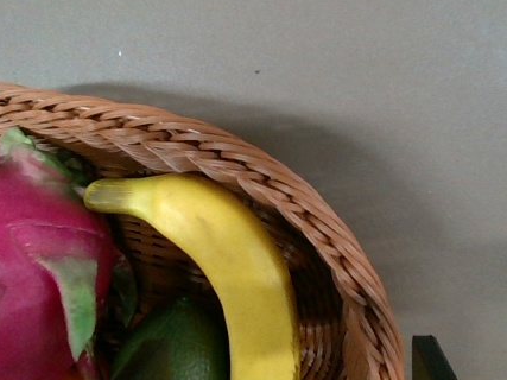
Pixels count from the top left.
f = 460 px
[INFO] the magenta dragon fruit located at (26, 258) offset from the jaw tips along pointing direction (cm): 2.9
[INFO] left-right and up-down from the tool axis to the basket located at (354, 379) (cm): 2.8 to the right; 4.4 down
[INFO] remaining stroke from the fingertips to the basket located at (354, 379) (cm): 5.6
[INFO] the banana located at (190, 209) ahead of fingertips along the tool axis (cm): 5.5
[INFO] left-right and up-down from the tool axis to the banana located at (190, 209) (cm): 4.9 to the left; 4.1 up
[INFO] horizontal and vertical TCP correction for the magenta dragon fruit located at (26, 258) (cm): 11.1 to the left; 2.5 up
